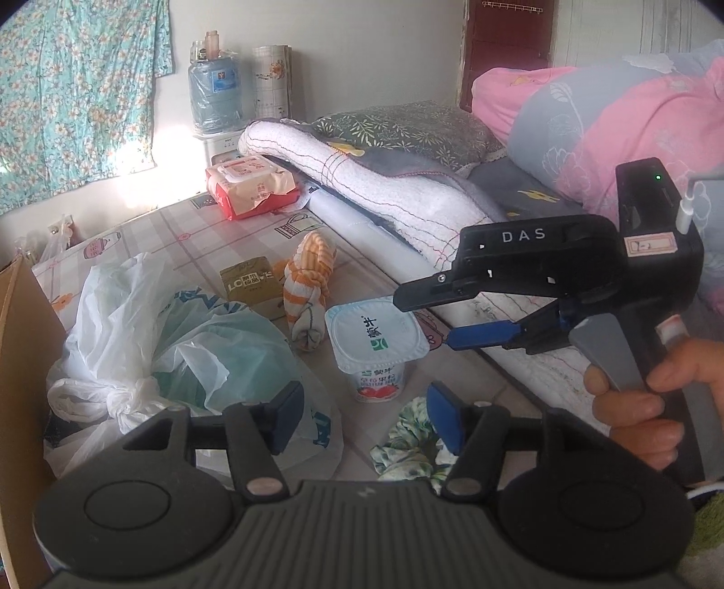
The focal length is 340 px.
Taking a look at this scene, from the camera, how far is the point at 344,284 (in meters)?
0.356

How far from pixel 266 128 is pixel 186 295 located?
1.508 ft

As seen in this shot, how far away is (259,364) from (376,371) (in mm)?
79

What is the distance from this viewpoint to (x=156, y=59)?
3.608 feet

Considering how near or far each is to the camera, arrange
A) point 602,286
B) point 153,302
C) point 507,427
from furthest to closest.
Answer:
point 153,302
point 602,286
point 507,427

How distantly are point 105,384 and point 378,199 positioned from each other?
1.154 ft

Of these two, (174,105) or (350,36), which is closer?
(174,105)

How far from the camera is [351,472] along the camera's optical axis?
0.210 m

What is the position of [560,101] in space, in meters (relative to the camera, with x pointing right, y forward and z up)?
(0.317, 0.406, 0.336)

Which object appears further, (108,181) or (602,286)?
(108,181)

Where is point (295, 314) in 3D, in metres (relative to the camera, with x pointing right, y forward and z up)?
(-0.059, 0.280, -0.005)

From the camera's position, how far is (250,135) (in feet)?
1.868

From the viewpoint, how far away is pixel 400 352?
216mm

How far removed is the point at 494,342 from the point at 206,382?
0.628ft

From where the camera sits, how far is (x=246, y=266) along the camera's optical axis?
13.14 inches

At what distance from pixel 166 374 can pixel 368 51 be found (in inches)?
93.48

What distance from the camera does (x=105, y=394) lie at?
139mm

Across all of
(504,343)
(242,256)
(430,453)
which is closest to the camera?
(430,453)

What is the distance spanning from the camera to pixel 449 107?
70.6 centimetres

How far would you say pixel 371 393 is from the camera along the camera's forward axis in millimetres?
242

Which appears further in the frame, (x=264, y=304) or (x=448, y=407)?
(x=264, y=304)

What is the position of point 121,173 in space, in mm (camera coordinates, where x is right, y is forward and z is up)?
(-1296, 1338, 716)

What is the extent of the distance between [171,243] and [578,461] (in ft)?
1.667
